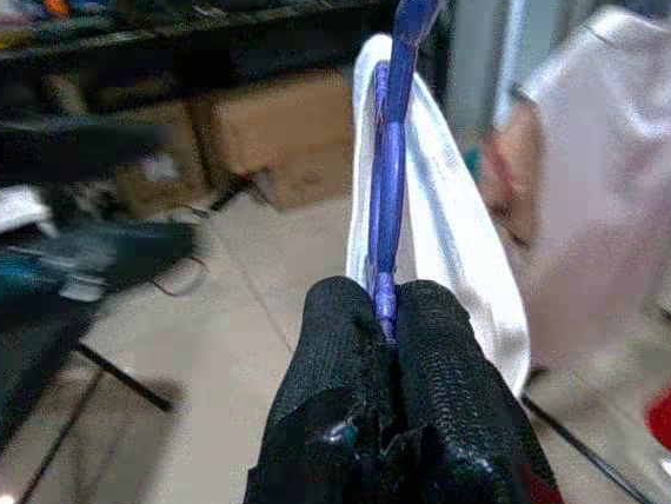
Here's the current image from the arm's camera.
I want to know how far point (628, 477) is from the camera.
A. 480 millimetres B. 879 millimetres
B
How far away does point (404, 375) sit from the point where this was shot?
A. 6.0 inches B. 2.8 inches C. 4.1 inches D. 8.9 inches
B
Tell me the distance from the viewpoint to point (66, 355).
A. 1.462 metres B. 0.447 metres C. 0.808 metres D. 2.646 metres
C
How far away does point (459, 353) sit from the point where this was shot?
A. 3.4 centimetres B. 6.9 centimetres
B
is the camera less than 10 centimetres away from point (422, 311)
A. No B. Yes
B
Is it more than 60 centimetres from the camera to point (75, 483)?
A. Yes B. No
A
